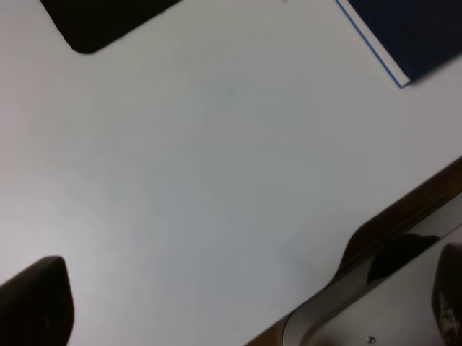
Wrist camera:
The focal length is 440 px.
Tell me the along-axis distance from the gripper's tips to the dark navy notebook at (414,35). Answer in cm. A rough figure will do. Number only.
32

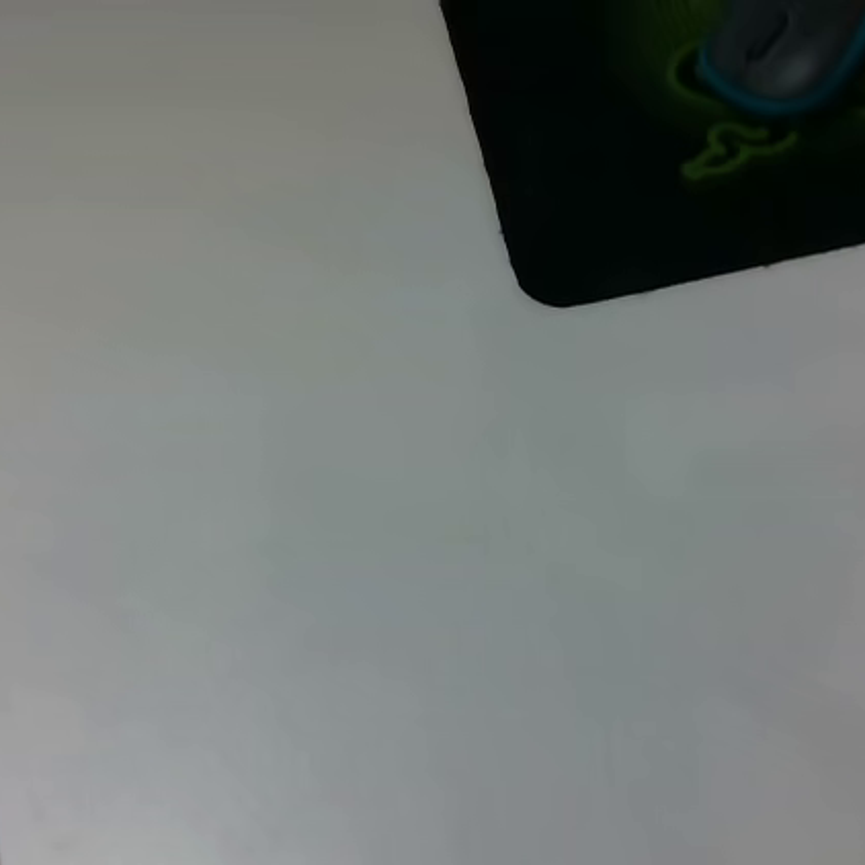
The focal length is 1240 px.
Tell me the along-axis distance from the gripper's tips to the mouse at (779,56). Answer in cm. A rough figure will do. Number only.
40

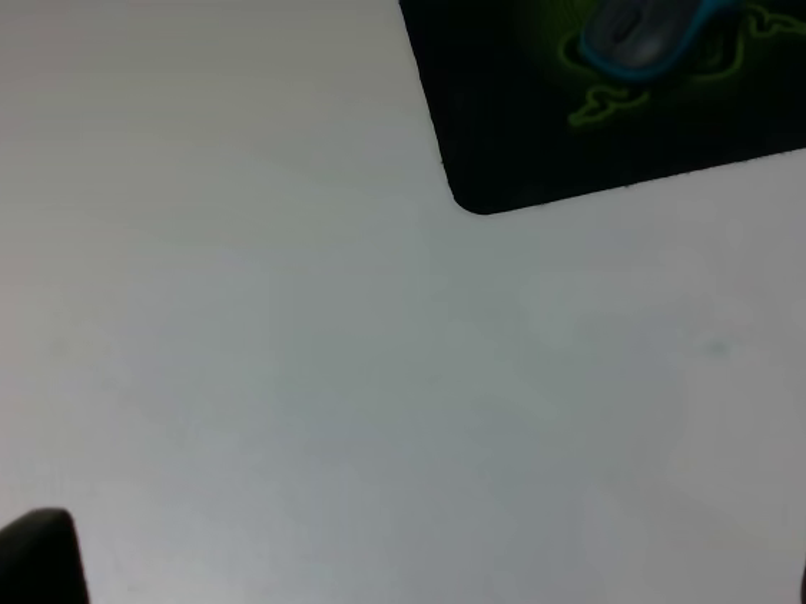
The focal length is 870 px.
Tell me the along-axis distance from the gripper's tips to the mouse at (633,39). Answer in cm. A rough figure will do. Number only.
40

